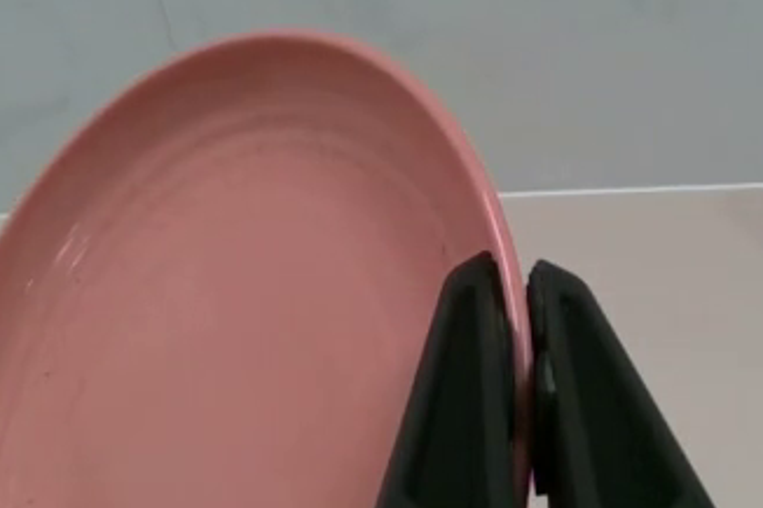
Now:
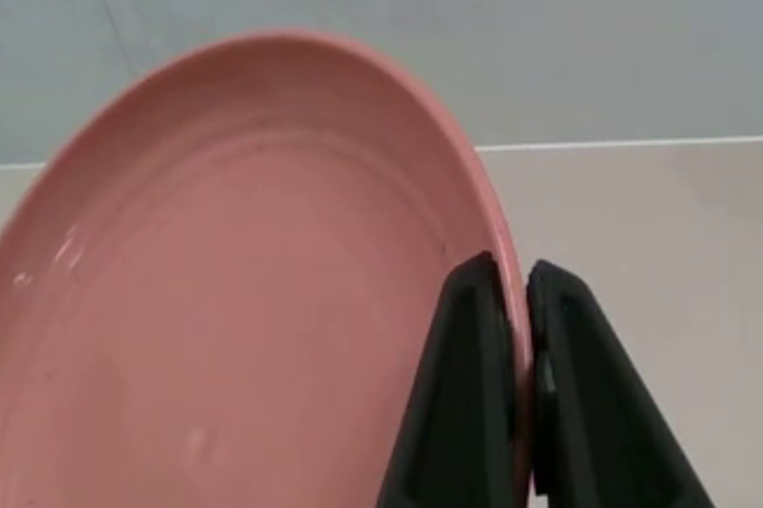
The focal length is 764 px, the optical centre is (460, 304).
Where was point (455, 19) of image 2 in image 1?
[509, 70]
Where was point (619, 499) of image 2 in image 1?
on the gripper
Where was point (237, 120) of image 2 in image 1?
moved
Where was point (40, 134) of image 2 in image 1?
hidden
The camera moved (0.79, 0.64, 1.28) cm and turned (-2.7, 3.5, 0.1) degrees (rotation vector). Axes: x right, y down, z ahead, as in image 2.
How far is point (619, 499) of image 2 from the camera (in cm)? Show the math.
Same point in image 1: it moves with the camera, so can't triangulate
Estimated depth ≈ 8.2 cm
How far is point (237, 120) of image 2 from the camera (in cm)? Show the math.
Same point in image 1: it moved, so can't triangulate
Estimated depth ≈ 17.1 cm
